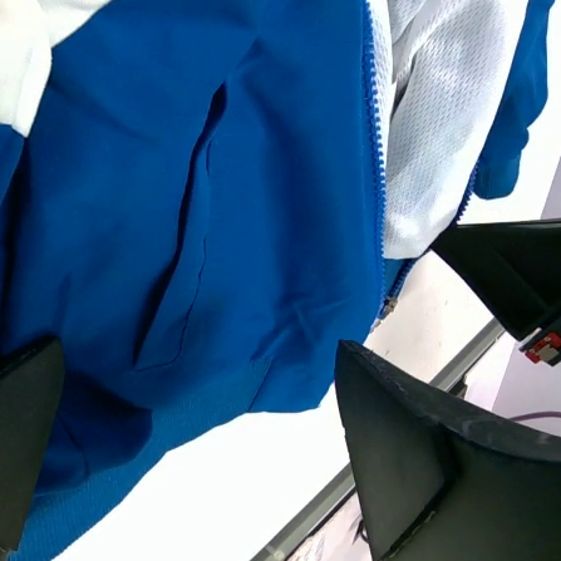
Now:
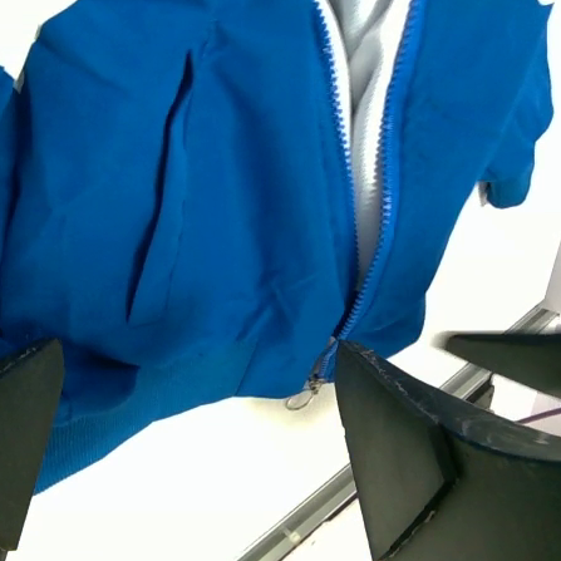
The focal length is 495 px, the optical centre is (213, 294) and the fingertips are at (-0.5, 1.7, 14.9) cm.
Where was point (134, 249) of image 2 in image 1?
[147, 292]
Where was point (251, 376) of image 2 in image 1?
[265, 393]
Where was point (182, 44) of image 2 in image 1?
[215, 68]
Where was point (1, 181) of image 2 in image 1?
out of view
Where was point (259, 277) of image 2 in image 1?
[279, 298]
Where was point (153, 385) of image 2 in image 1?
[165, 416]
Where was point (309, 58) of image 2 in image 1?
[355, 64]
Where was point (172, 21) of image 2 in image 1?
[204, 43]
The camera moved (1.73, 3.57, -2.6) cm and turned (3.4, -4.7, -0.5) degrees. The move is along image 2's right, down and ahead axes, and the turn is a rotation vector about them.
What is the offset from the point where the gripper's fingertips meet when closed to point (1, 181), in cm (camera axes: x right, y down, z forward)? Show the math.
Match in image 1: out of view, so can't triangulate
Estimated depth ~ 13.9 cm
Right of the camera = (x - centre x) * depth / focal length = (1 - 213) * 13.9 / 495 = -6.0 cm
Down from the camera = (y - centre y) * depth / focal length = (181 - 294) * 13.9 / 495 = -3.2 cm
Offset = (right, down, depth) - fingertips = (-6.0, -3.2, 13.9) - (-0.5, 1.7, 14.9) = (-5.5, -4.9, -1.0) cm
Would the fingertips close on that exact spot? no
